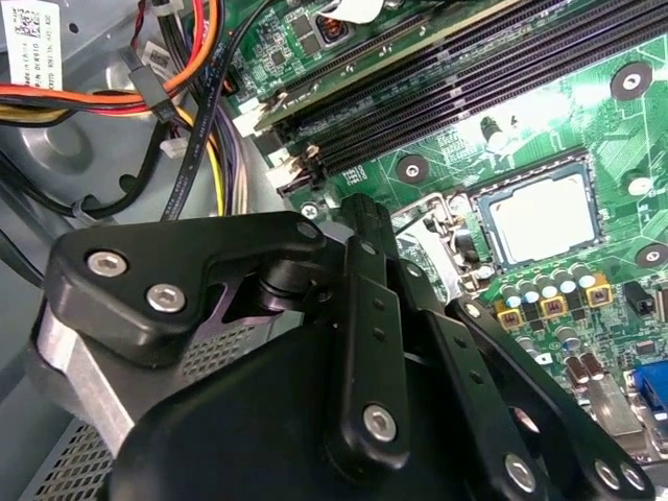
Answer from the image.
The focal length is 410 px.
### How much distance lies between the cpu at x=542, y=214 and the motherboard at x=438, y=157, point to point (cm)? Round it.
approximately 4 cm

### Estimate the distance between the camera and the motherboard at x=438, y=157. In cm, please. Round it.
approximately 15 cm

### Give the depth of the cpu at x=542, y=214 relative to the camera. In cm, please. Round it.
approximately 15 cm

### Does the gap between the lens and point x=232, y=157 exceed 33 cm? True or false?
false

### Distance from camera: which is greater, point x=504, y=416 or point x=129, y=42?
point x=129, y=42

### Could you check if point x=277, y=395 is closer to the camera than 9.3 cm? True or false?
true

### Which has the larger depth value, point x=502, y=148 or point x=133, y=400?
point x=502, y=148

